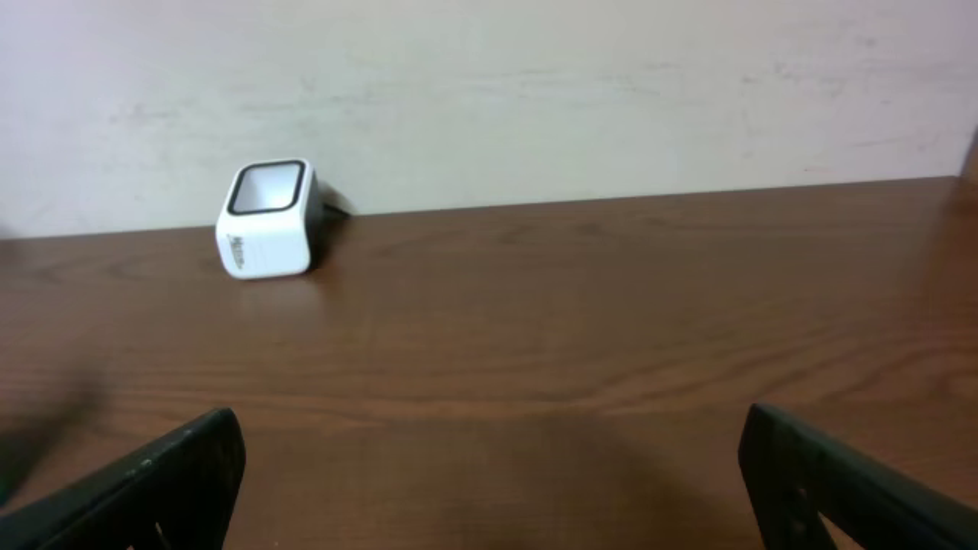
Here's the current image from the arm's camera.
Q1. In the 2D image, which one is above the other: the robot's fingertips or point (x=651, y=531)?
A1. the robot's fingertips

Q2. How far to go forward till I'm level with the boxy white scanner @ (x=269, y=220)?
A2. about 386 mm

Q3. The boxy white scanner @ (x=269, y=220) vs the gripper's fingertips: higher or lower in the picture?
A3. higher

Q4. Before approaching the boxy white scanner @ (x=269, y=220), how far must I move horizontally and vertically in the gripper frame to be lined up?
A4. left by 212 mm and down by 83 mm

